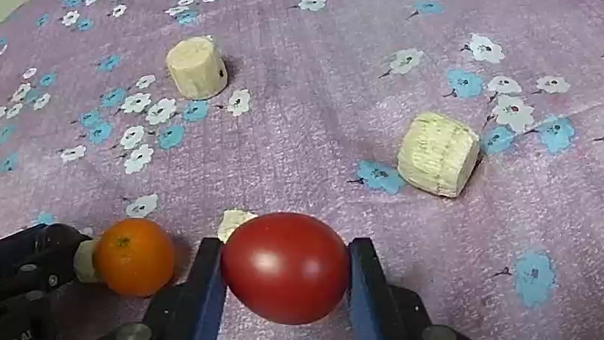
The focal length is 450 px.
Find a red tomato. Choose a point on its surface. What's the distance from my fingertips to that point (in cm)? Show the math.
Where the fingertips would meet: at (286, 263), depth ≈ 12.9 cm
Red tomato: at (287, 268), depth ≈ 9.8 cm
Forward = object depth - fingertip depth = 9.8 - 12.9 = -3.1 cm
Right of the fingertips ≈ 0.0 cm
Down from the fingertips ≈ -0.8 cm
Total distance = √(forward² + right² + down²) = √((-3.1)² + 0.0² + (-0.8)²) = 3.2 cm
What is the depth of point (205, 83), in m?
0.277
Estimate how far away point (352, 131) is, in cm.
22.5
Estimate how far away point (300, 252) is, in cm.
10.0
